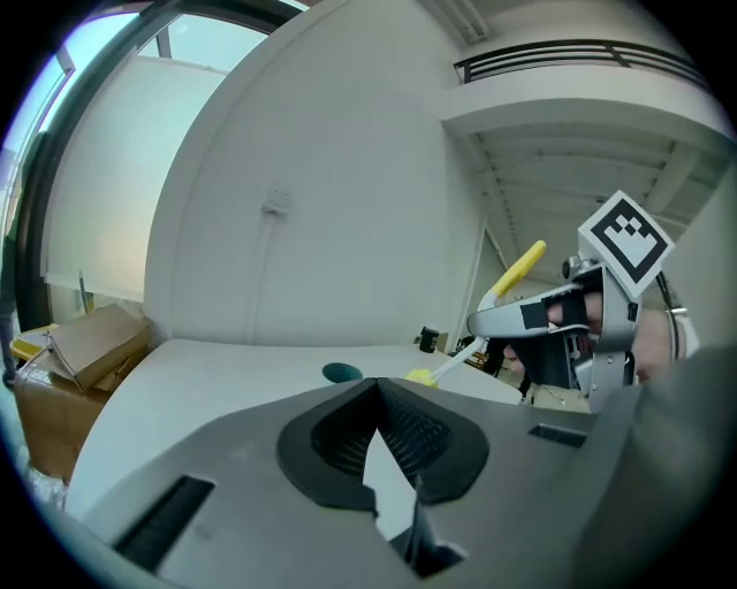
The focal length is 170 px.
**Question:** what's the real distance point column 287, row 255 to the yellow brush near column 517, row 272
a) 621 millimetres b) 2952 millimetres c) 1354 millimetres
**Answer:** a

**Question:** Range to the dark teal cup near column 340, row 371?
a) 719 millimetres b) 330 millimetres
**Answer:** b

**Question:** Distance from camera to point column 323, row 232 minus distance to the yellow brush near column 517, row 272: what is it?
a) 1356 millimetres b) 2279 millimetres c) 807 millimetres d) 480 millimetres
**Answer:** d

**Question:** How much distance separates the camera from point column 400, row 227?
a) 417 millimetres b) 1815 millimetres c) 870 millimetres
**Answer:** c

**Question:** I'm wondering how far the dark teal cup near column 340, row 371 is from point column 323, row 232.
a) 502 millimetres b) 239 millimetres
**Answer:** a

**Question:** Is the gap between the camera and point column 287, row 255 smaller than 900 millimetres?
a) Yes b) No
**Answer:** a

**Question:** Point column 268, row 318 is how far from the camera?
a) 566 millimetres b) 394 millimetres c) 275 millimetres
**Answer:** a

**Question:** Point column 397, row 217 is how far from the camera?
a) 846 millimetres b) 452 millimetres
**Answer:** a

